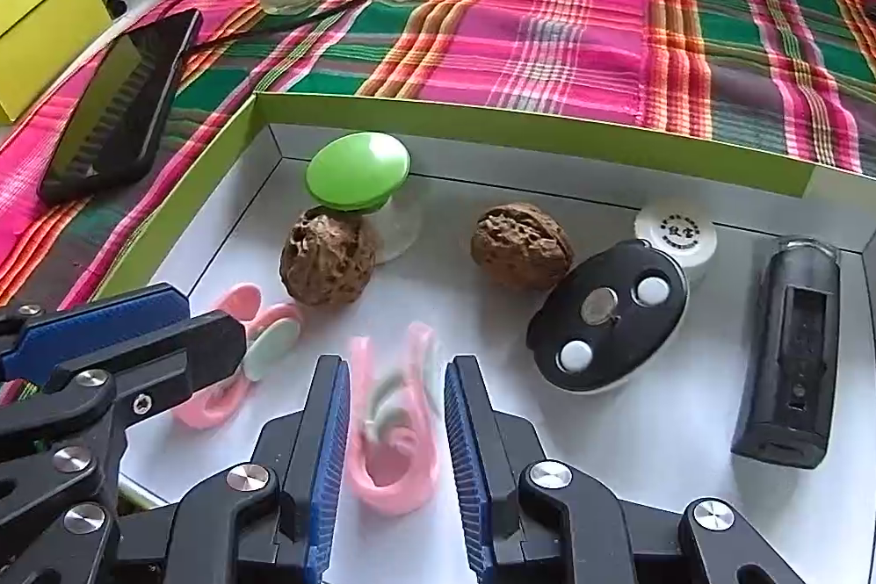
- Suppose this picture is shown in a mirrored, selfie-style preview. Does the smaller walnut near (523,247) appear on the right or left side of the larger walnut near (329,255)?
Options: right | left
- left
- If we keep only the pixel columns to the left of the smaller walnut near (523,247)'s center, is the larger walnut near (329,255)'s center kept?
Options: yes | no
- yes
